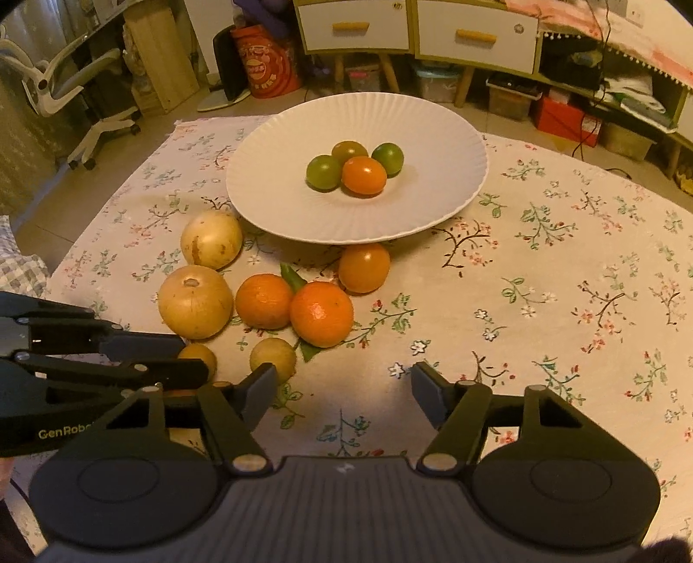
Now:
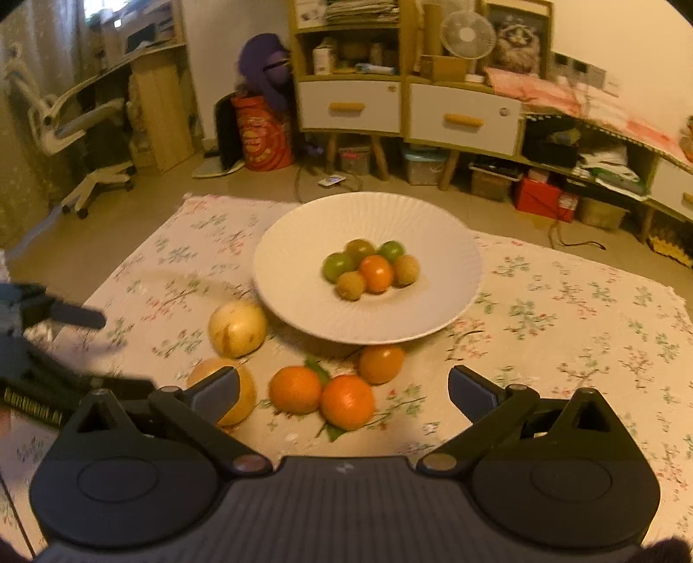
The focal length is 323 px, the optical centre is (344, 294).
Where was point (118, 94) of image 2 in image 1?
[113, 45]
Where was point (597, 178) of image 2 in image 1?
[621, 103]
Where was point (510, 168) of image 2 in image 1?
[529, 86]
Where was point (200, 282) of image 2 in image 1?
[181, 200]
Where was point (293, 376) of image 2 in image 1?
[257, 285]
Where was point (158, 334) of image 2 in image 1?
[139, 259]
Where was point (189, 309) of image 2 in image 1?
[169, 230]
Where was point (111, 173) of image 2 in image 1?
[115, 121]
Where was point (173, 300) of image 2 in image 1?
[155, 223]
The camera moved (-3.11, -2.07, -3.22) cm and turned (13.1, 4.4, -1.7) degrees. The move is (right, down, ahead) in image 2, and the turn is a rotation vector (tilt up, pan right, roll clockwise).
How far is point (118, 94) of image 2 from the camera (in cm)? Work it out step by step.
Same point in image 1: (113, 45)
Lens distortion: too large to triangulate
Depth by eye ~ 116.2 cm
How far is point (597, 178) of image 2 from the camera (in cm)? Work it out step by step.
Same point in image 1: (621, 103)
Lens distortion: too large to triangulate
Depth by eye ~ 75.2 cm
